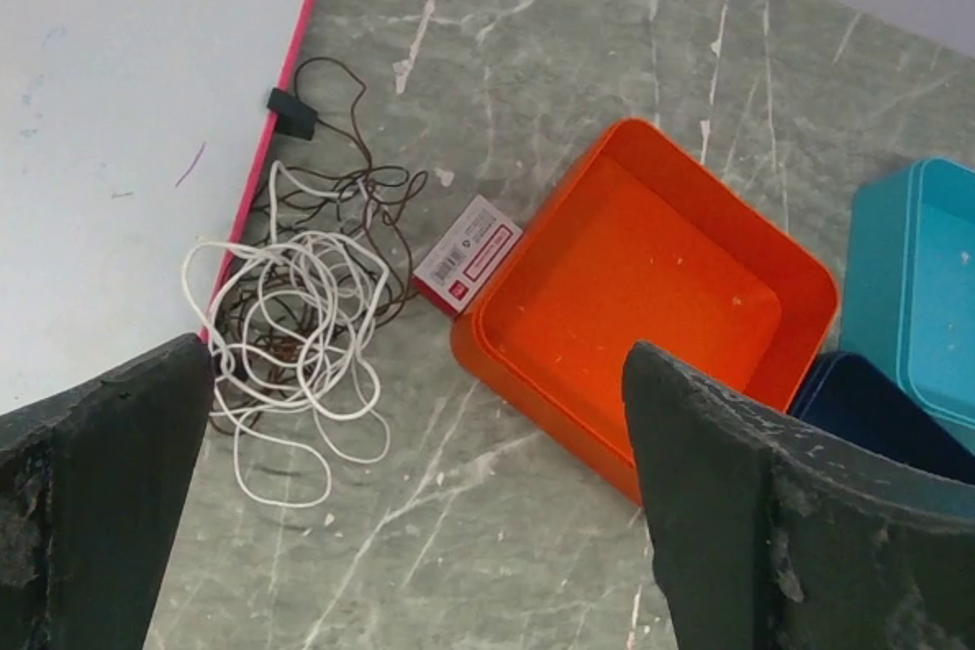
To grasp the orange tray at x=651, y=259, the jaws have to slide right.
The distance from the fingertips to the dark blue tray at x=848, y=401 is 43 cm.
Relative to the end effector, the whiteboard at x=28, y=25 falls on the left.
